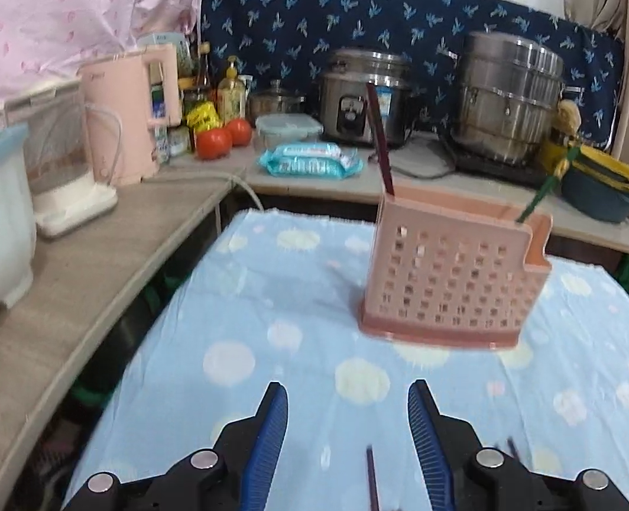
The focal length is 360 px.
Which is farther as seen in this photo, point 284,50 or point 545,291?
point 284,50

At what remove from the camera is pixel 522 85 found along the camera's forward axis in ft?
2.179

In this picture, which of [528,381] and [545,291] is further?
[545,291]

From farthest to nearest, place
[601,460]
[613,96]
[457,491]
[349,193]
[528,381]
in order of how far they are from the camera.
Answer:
[613,96]
[349,193]
[528,381]
[601,460]
[457,491]

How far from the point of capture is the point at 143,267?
372 millimetres

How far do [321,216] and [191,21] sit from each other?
918mm

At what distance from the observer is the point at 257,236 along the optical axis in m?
0.513

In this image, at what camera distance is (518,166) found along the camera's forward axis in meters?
0.779

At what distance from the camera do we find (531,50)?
614 mm

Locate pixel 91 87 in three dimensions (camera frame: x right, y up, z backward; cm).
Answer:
(-37.6, 29.0, -48.0)

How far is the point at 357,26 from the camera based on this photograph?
0.975 meters

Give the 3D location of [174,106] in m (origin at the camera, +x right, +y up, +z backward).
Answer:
(-0.250, 0.267, -0.575)

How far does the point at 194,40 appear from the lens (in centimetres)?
106.9

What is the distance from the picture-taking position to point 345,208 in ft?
2.241

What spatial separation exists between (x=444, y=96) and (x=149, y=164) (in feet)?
3.025

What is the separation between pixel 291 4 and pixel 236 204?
776 millimetres

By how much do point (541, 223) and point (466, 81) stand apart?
1.920ft

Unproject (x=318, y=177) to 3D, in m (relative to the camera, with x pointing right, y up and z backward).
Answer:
(0.007, 0.152, -0.699)

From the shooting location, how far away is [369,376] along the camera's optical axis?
1.014 ft

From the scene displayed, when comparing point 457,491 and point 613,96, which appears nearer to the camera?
point 457,491

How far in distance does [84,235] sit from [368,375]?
414 mm

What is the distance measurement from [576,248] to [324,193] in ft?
1.997

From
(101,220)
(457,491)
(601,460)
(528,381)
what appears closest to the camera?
(457,491)
